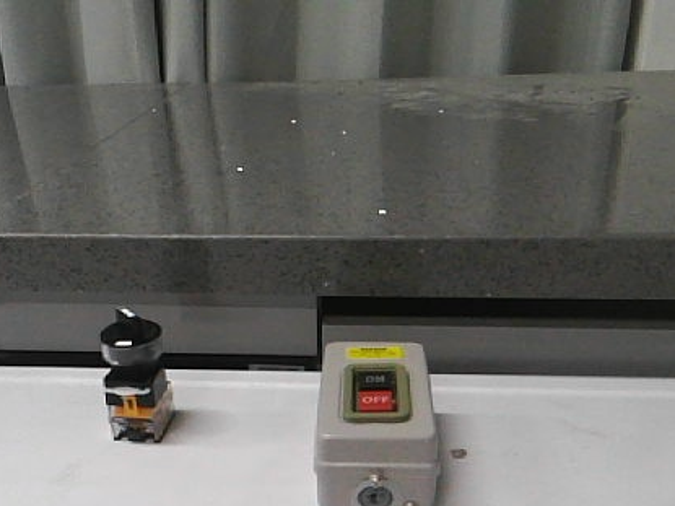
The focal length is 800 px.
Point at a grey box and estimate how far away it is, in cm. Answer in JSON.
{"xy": [376, 427], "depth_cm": 38.1}
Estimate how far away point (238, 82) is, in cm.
107.9
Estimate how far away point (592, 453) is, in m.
0.440
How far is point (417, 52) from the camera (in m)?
1.094
